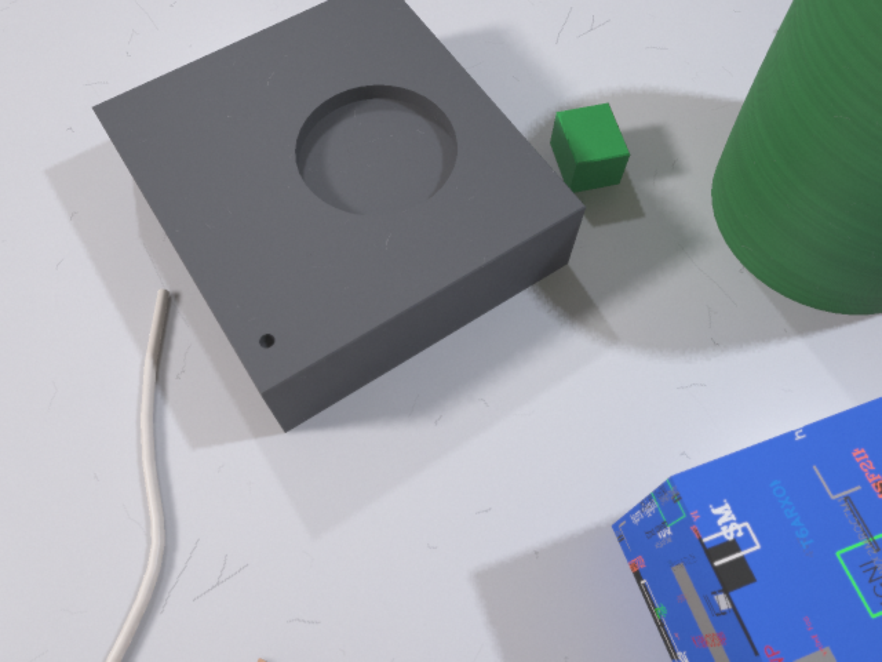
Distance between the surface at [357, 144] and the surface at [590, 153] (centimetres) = 8.0
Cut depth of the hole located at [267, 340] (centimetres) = 0.4
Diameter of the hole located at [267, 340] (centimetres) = 0.4
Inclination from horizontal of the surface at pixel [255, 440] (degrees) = 0
